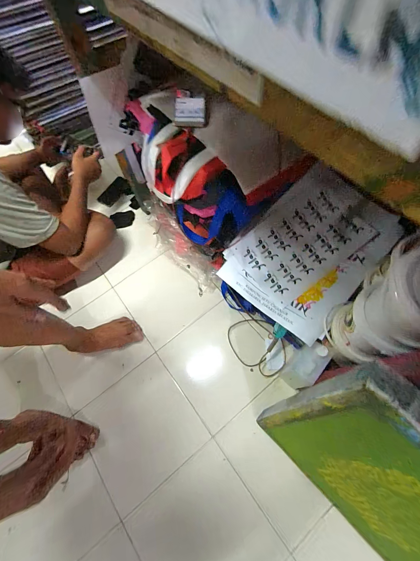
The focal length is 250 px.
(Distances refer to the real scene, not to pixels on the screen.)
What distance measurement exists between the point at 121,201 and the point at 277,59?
1139mm

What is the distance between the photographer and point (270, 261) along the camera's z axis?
2.153ft

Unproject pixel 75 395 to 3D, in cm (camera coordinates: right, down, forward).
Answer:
(-42.2, 36.1, 77.8)

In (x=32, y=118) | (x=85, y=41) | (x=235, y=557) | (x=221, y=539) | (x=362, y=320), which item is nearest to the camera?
(x=362, y=320)

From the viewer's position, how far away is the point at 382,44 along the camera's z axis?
0.070 meters

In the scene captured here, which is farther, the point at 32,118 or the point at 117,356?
the point at 32,118

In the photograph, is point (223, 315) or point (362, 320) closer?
point (362, 320)

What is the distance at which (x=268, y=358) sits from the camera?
0.768 m

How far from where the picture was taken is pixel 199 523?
0.937 m

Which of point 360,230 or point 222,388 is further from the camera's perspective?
point 222,388

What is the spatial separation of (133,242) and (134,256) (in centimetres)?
7.6

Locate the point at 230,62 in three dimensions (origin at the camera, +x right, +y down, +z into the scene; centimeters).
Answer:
(1.8, -19.5, 22.1)

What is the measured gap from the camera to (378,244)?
0.643 m

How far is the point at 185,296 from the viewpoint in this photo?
90.1cm

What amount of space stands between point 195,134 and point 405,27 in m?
0.591

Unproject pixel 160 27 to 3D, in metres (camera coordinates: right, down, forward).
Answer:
(-0.054, -0.277, 0.272)

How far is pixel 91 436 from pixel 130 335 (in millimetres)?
293

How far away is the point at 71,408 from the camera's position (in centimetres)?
75.5

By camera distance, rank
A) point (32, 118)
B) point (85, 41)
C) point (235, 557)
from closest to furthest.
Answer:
point (85, 41)
point (235, 557)
point (32, 118)

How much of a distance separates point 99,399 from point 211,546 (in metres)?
0.632

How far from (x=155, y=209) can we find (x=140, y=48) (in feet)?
1.559

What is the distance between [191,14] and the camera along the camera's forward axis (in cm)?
12.0

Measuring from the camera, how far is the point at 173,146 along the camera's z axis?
57.6 cm
